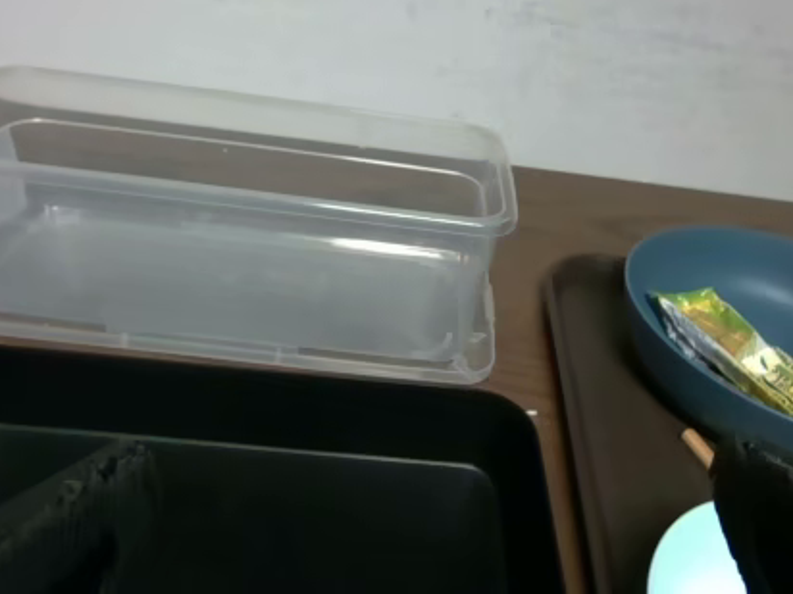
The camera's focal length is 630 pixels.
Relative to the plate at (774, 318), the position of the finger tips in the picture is lower.
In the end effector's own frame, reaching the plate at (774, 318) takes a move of 23.3 centimetres right, 15.6 centimetres down and 28.9 centimetres forward.
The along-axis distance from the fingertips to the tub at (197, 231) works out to 21.7 centimetres.
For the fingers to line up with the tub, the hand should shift 11.9 centimetres left.
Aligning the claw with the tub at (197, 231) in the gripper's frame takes 11.9 centimetres left and 5.9 centimetres down.
